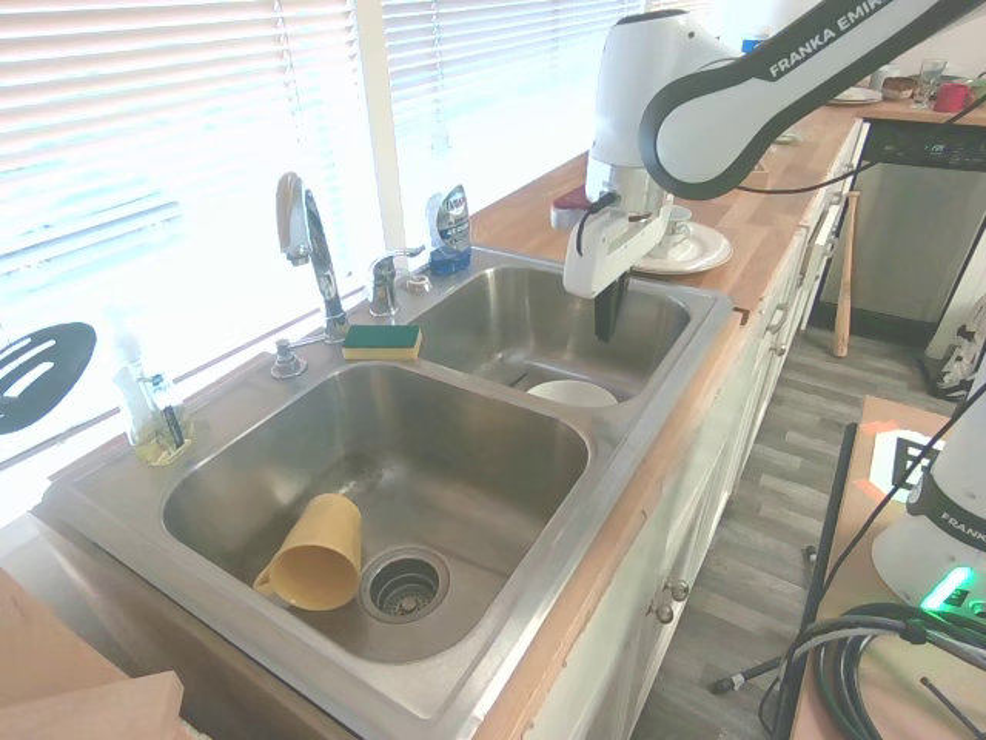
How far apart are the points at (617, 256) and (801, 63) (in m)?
0.254
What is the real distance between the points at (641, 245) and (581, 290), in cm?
12.5
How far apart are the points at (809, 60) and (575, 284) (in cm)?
27.6
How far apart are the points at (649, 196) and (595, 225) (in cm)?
6.7
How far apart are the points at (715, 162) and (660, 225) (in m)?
0.254
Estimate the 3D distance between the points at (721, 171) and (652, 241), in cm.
24.3
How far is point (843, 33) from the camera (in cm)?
42.3
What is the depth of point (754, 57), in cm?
45.1
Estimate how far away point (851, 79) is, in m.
0.435
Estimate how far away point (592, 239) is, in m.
0.606
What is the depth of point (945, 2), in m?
0.398
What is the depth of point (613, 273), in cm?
66.3
